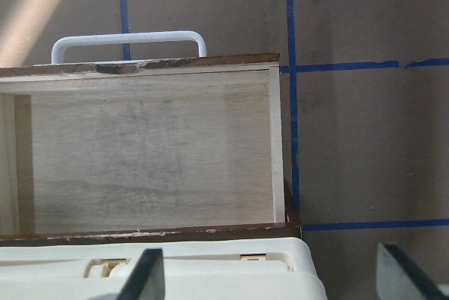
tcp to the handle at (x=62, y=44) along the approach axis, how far 23 centimeters forward.
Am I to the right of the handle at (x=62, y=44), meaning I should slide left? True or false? true
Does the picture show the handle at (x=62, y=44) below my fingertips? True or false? False.
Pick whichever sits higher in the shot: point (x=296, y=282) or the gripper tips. The gripper tips.
